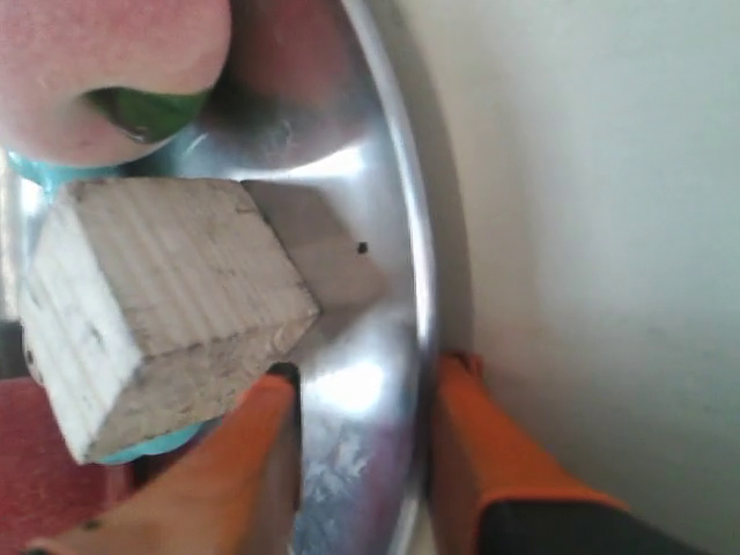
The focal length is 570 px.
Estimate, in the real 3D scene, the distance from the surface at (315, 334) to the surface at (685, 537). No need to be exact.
8 cm
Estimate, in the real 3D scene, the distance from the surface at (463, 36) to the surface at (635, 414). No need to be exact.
8 cm
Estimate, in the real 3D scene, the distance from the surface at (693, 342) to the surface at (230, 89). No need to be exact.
12 cm
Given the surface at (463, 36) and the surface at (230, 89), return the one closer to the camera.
The surface at (463, 36)
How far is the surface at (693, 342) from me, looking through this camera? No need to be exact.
9 cm
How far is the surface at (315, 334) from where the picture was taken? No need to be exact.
13 cm
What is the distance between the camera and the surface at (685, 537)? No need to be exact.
9 cm
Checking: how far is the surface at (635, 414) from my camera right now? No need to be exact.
10 cm
